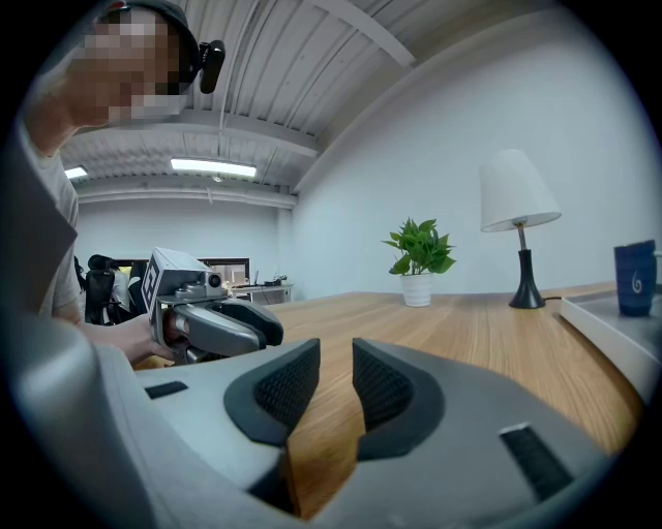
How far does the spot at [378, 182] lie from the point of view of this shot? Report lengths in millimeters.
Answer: The spot at [378, 182] sits about 1389 mm away.
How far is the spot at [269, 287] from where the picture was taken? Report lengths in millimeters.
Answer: 2396 mm from the camera.
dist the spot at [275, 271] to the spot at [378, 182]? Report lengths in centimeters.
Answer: That's roughly 278.3 cm.
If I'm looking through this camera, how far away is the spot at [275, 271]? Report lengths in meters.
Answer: Estimated at 3.351 m.
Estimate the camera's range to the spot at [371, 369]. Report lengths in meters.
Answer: Looks like 0.078 m.
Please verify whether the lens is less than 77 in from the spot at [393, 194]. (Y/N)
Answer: Y
